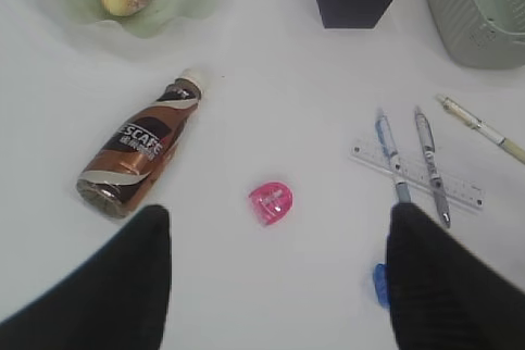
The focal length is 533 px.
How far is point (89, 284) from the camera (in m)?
0.085
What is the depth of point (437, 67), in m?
0.699
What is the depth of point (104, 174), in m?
0.462
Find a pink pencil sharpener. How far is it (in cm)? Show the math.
Position in the image: (270, 201)
Edge pixels: (254, 213), (289, 189)
Size in the image = √((289 − 254)² + (213 − 189)²) = 42 px
Real size ≈ 4.2 cm
Depth = focal length × real size / size in the image = 533 × 4.2 / 42 = 53.3 cm
